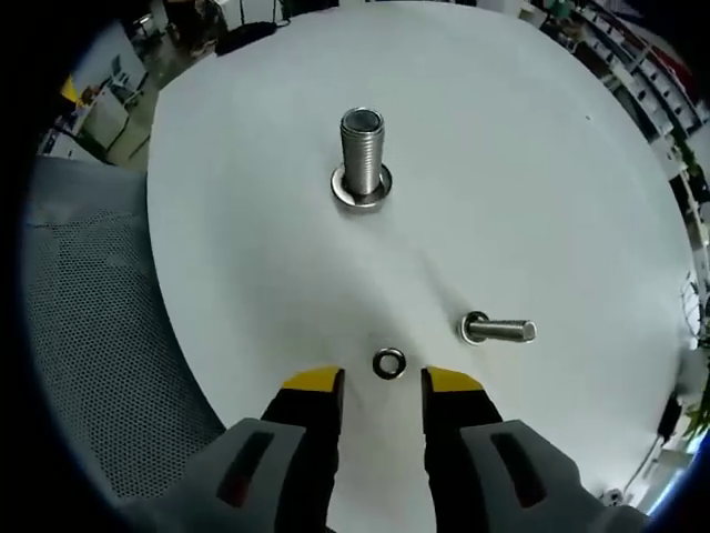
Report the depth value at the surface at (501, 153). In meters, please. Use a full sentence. The depth of the surface at (501, 153) is 0.164m.
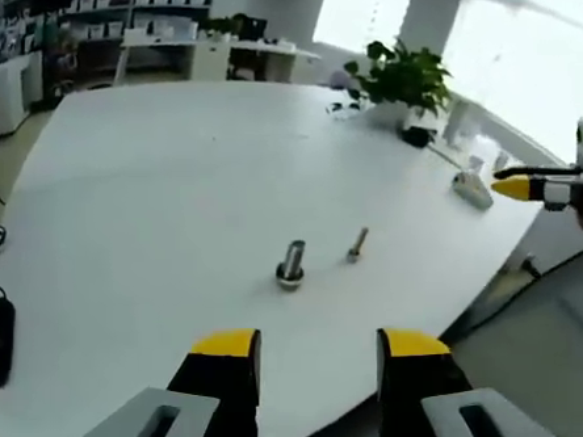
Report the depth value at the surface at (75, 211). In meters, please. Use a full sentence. The depth of the surface at (75, 211) is 0.352m.
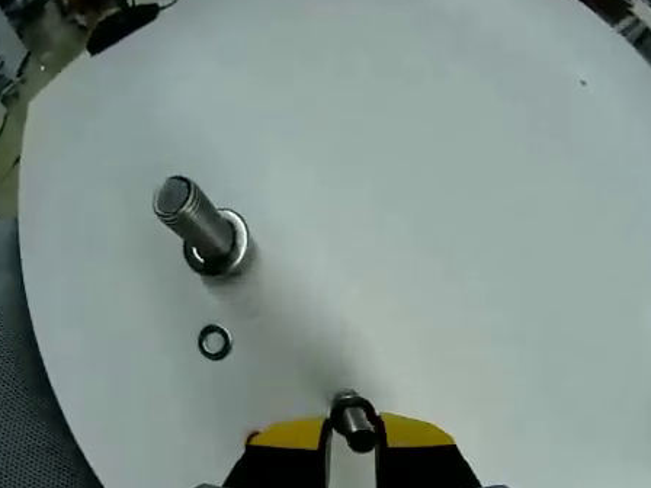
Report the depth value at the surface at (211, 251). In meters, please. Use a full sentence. The depth of the surface at (211, 251) is 0.134m.
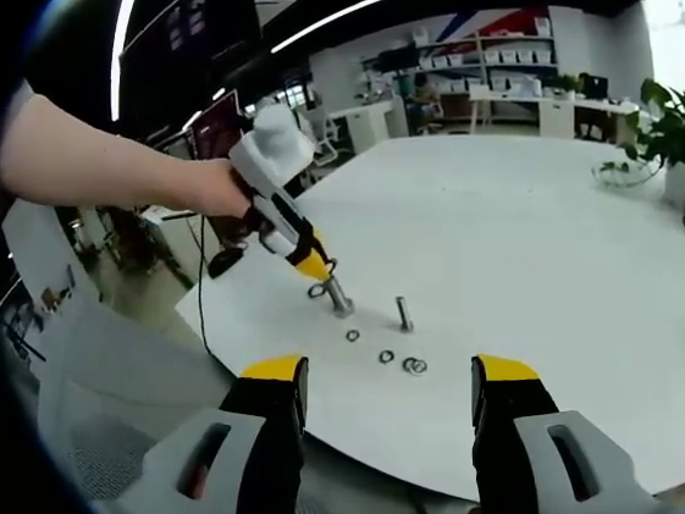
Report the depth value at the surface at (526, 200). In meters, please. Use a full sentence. The depth of the surface at (526, 200) is 0.447m.
